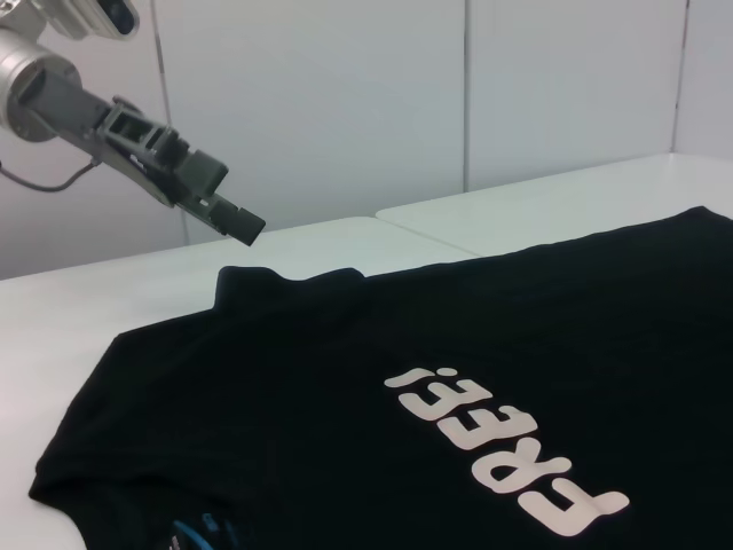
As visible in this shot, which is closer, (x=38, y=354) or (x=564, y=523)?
(x=564, y=523)

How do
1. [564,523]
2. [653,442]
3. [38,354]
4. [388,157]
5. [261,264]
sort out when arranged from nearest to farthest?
[564,523] < [653,442] < [38,354] < [261,264] < [388,157]

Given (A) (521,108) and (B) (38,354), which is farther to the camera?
(A) (521,108)

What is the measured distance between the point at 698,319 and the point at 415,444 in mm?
273

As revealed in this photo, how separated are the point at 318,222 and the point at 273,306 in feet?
1.176

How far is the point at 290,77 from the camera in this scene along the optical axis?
0.847 meters

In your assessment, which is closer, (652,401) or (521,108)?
(652,401)

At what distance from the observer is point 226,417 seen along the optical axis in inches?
16.79

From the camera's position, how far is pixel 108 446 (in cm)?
39.9

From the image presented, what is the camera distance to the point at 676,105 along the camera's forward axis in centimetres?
112.5

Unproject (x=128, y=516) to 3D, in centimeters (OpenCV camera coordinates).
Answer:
(-11.9, 11.6, 34.0)

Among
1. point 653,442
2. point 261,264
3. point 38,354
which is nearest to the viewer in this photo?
point 653,442

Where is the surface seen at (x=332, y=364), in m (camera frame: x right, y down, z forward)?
(-0.028, 0.062, 0.487)

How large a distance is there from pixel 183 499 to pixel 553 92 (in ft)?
2.792

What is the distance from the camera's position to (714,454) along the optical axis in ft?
1.215

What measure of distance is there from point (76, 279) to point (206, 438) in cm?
37.2

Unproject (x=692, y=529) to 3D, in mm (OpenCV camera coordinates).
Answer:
(144, 114, 315)

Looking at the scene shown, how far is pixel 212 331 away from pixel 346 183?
430 mm

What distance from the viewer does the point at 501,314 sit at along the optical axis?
55.9cm

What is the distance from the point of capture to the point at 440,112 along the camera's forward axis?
95.1 cm

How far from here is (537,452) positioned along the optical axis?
379 mm

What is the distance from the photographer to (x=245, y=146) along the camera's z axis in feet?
2.781

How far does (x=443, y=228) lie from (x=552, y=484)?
0.490m
